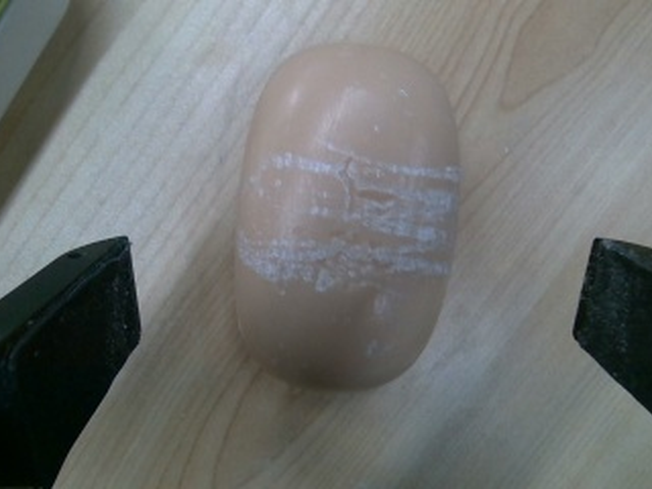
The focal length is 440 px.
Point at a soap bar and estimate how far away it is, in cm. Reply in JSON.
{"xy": [347, 208], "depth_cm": 10.6}
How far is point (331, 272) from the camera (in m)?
0.107
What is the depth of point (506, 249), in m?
0.139
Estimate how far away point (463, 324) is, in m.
0.140
